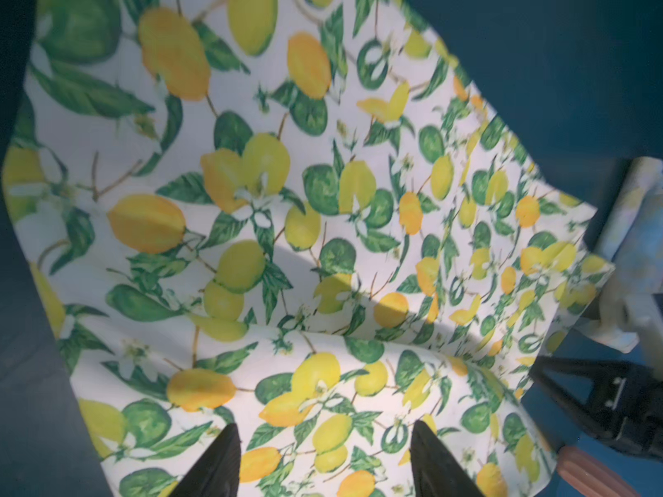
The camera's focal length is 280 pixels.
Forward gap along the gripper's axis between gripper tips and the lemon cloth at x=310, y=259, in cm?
Approximately 7.0cm.
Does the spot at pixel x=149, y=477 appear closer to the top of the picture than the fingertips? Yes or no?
No.
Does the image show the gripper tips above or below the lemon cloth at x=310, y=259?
Below.
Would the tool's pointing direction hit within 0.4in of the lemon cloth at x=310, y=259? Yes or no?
no
